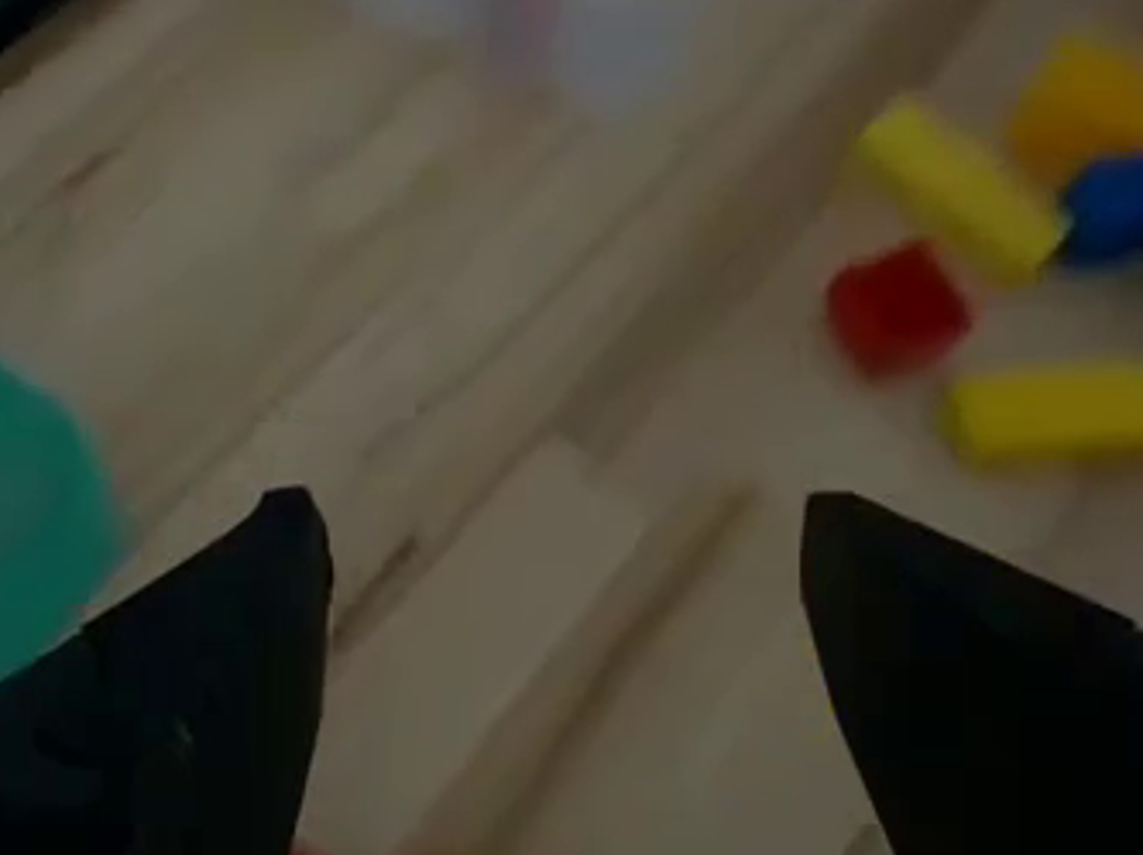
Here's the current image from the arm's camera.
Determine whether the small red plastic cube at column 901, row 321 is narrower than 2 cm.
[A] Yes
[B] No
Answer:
B
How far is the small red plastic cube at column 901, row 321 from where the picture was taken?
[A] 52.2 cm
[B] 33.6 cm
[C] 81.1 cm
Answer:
B
